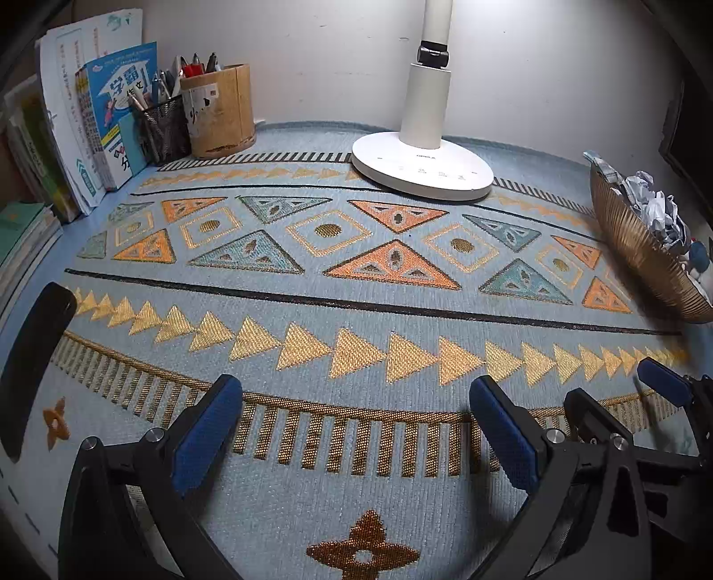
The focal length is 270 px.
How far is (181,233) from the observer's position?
19.2 centimetres

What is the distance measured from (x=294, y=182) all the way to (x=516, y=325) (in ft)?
0.72

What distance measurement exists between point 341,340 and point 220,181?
0.22m

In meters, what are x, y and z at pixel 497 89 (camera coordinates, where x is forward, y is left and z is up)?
(0.251, -0.193, 0.280)

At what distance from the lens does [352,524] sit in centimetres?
8.3

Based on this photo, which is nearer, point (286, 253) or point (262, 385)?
point (262, 385)

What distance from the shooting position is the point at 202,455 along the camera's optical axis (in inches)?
2.72

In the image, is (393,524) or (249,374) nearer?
(393,524)

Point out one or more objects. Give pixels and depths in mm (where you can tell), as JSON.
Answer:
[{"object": "patterned blue mat", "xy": [357, 312], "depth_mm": 150}, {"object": "wooden pen holder", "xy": [221, 112], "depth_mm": 244}, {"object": "mesh pen cup", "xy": [163, 130]}]

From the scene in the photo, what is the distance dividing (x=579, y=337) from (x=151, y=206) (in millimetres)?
402

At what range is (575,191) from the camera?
0.965 feet

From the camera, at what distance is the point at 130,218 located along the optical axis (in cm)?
21.0

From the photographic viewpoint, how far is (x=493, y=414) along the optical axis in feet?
0.28

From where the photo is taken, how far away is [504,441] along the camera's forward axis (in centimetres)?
7.4

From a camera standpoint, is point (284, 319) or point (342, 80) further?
point (342, 80)

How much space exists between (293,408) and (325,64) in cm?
38.5

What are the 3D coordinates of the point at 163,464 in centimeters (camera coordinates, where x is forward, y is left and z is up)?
(5.2, 5.3, -4.6)

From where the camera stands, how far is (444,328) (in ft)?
0.48
